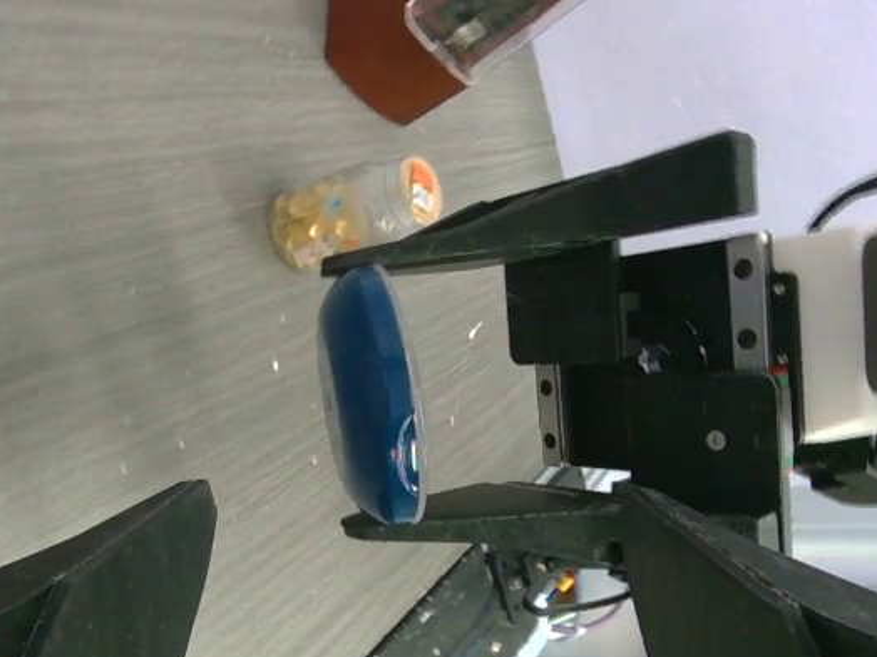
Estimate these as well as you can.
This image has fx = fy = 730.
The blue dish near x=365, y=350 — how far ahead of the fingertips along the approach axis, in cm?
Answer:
around 4.2 centimeters
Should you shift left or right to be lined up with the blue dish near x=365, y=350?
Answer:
left
